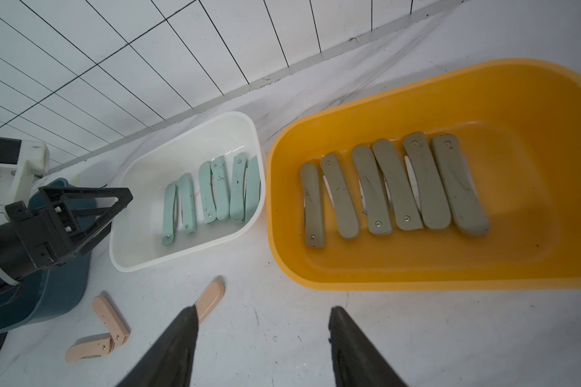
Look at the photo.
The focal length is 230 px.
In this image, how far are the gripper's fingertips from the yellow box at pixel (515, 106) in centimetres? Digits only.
27.8
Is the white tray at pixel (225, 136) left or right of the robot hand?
left
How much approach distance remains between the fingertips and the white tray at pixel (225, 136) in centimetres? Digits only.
27.1
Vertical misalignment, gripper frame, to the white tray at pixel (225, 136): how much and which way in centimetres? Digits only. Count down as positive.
-0.6
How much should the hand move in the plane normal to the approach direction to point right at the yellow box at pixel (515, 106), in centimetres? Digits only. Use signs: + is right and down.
(22.5, -6.1)
